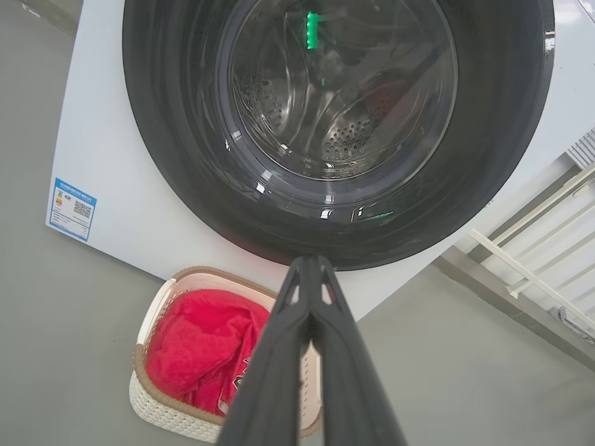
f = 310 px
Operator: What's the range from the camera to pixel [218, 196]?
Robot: The range from the camera to pixel [218, 196] is 0.422 m.
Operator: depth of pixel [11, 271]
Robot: The distance between the lens and pixel [11, 271] is 0.461 m.
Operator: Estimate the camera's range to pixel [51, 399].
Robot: The camera sees pixel [51, 399] at a depth of 0.383 m.
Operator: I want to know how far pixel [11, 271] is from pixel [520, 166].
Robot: Between pixel [11, 271] and pixel [520, 166], the distance is 0.760 m.
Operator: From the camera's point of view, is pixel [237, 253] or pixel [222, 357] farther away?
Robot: Of the two, pixel [222, 357] and pixel [237, 253], the farther is pixel [237, 253].
